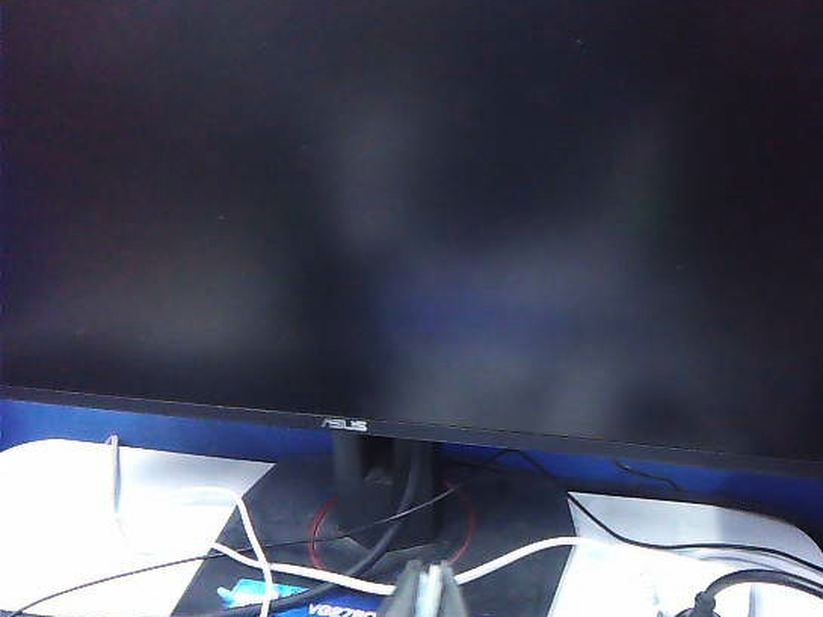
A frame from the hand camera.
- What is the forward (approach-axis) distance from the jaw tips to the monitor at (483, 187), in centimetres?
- 26.3 cm
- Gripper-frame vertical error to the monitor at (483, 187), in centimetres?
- 4.8 cm down
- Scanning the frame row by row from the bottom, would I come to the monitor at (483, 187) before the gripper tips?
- no
